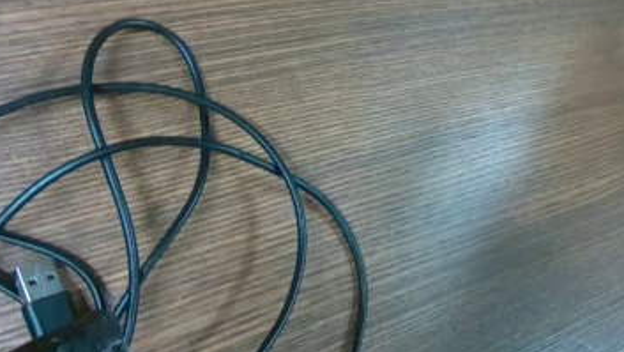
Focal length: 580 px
| viewer distance to the surface at x=317, y=57 | 25.7 cm |
| distance from camera to the surface at x=96, y=331 | 9.5 cm |
| relative depth the surface at x=575, y=153 wrt the surface at x=52, y=57 | 8.2 cm |
| the surface at x=469, y=154 depth value | 27.9 cm |
| depth to the surface at x=559, y=15 | 31.2 cm |
| the surface at x=591, y=85 distance from lens | 31.4 cm |
| the surface at x=469, y=154–the surface at x=559, y=15 distance | 11.1 cm |
